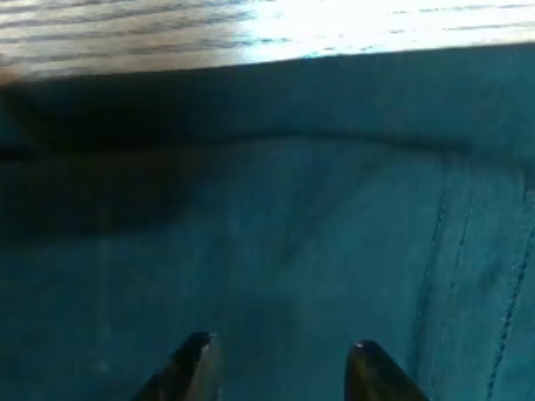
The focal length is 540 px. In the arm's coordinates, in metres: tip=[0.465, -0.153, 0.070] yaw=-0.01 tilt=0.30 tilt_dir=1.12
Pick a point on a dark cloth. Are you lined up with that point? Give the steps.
Dark cloth: at (306, 207)
Spot straight below the gripper: (253, 242)
Offset right in the image ≈ 0.015 m
Offset up in the image ≈ 0.010 m
Image right, in the arm's axes = (cos(yaw), sin(yaw)) = (cos(-0.01), sin(-0.01)) = (1.000, -0.010)
Image up, in the arm's axes = (-sin(yaw), cos(yaw)) = (0.010, 1.000)
Move = offset right * image right + offset up * image up = 0.015 * (1.000, -0.010) + 0.010 * (0.010, 1.000) = (0.015, 0.010) m
New position = tip + move = (0.465, -0.153) + (0.015, 0.010) = (0.480, -0.143) m
Distance to move = sqrt(0.015^2 + 0.010^2) = 0.018 m
Lined up (within 0.02 m)? 0.018 < 0.02, so yes
